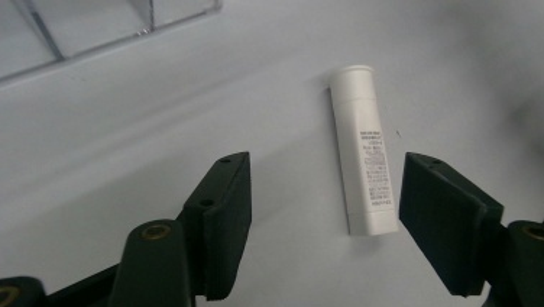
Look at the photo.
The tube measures 0.025 m across.
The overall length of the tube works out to 0.095 m.
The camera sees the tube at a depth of 0.170 m.
